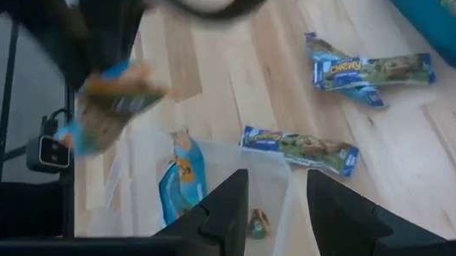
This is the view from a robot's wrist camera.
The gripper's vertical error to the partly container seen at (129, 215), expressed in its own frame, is 179 mm down.
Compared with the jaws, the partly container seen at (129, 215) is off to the left.
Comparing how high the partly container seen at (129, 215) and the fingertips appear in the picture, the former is lower.
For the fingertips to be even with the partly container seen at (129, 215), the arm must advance 214 mm.
